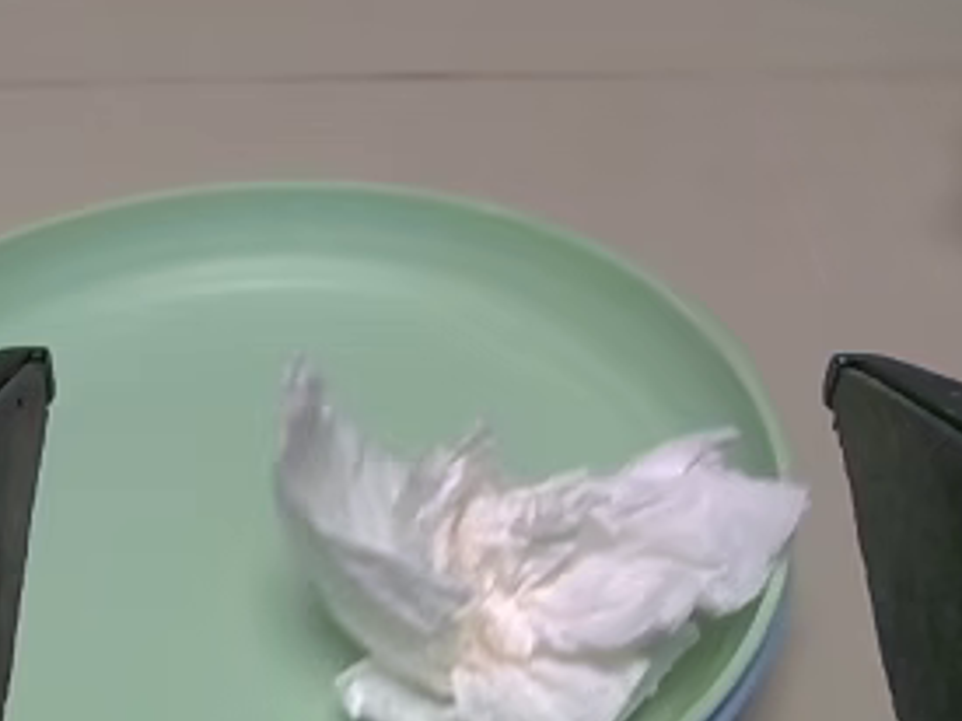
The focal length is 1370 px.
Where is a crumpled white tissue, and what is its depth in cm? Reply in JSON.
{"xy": [533, 568], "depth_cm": 20.7}
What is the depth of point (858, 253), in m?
0.35
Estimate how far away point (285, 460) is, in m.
0.20
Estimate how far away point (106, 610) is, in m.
0.24
